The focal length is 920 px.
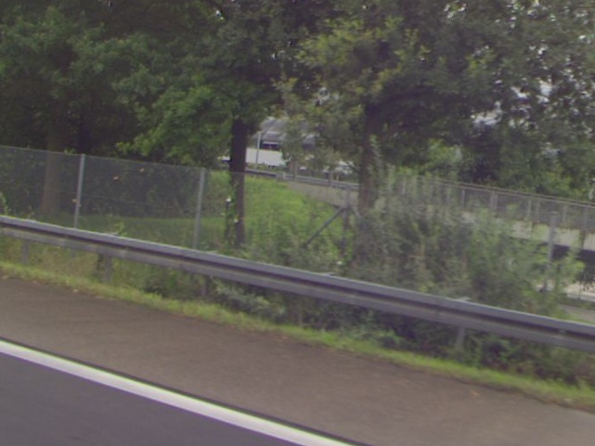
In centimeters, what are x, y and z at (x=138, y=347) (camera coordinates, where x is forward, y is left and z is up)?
(925, 153, -118)

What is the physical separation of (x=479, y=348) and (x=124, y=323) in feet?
13.4

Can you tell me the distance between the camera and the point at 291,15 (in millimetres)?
16610

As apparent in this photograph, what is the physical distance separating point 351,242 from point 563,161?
12.5 feet

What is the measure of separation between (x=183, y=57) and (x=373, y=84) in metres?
5.48

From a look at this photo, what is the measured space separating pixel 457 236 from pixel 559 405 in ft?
10.4

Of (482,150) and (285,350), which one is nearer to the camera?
(285,350)

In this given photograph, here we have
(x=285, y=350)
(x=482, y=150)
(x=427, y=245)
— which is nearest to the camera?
(x=285, y=350)

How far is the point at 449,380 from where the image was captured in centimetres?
953

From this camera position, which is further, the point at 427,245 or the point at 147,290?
the point at 147,290

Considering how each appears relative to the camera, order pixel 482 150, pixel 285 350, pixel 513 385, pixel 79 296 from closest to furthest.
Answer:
pixel 513 385 → pixel 285 350 → pixel 79 296 → pixel 482 150

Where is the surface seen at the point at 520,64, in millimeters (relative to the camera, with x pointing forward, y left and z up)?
(12985, -3244, 2218)

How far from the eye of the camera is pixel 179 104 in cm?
1670

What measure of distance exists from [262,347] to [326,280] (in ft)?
4.94

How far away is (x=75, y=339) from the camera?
9230mm

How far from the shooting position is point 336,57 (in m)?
13.8

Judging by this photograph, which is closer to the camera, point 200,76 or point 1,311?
point 1,311

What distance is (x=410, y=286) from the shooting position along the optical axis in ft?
38.0

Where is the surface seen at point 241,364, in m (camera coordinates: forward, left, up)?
(8.93, 0.51, -1.31)

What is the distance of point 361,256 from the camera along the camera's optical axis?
12.3 m

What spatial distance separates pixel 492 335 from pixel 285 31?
720cm

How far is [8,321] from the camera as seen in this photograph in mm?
9880

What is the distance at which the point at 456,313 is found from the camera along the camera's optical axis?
10.4 m
